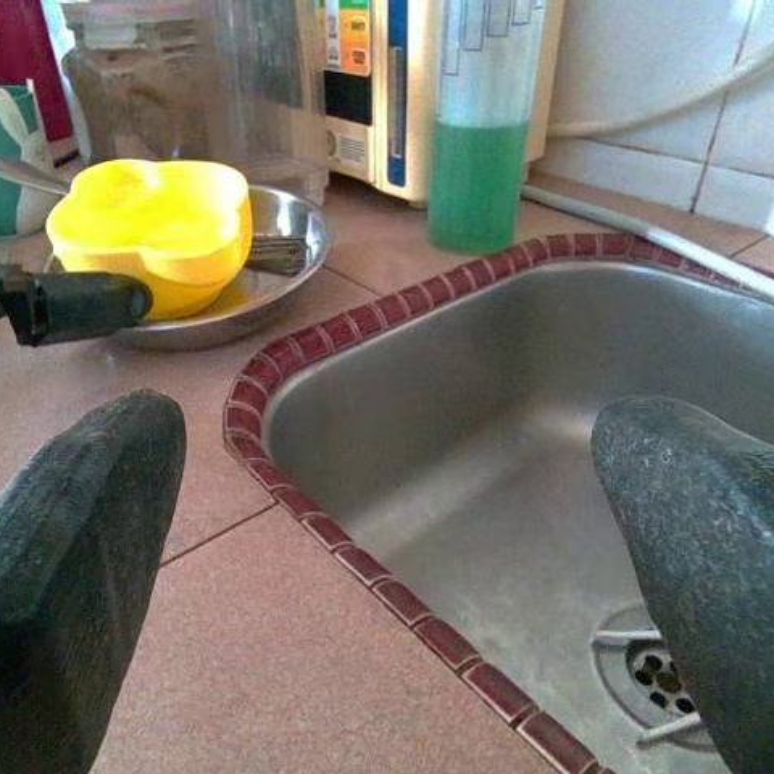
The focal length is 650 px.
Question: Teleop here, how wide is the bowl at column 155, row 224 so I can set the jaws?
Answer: A grasp on the bowl at column 155, row 224 requires a jaw opening of about 10.0 centimeters.

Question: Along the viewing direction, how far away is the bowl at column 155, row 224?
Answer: The bowl at column 155, row 224 sits 34.7 centimeters from the camera.

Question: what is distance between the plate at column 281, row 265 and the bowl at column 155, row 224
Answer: Going straight from the plate at column 281, row 265 to the bowl at column 155, row 224 covers 7.1 centimeters.

